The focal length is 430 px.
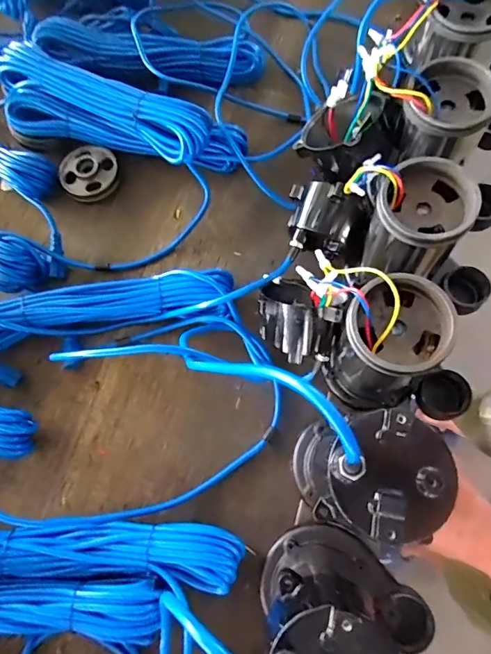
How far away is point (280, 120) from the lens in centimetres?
66.5

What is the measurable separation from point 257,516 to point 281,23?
2.557 feet

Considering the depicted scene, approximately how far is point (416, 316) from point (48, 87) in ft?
1.973

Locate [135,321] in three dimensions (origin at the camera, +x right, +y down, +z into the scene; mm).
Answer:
(-145, -7, 566)

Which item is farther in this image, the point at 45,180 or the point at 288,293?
the point at 45,180

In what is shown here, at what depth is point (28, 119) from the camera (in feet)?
2.126

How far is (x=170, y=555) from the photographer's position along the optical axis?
1.473 ft

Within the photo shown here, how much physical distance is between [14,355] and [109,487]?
226 millimetres

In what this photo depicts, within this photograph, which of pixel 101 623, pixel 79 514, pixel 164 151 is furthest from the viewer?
pixel 164 151

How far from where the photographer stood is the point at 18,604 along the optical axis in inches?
18.01

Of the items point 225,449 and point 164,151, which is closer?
point 225,449

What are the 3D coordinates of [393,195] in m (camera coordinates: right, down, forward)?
(0.143, -0.128, 0.416)

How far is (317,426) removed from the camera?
494mm

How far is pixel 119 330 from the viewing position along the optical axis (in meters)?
0.581

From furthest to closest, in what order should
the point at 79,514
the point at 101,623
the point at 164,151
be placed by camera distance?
1. the point at 164,151
2. the point at 79,514
3. the point at 101,623

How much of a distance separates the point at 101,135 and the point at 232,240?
0.256 m

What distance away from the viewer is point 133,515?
0.494 metres

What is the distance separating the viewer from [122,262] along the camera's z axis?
63.0 centimetres

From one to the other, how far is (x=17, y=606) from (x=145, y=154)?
59.9 centimetres

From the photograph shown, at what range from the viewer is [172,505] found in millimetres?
504

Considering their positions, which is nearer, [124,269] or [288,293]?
[288,293]

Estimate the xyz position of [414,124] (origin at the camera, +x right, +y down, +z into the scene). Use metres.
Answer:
(0.174, -0.210, 0.444)

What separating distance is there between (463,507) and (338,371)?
18.7 centimetres
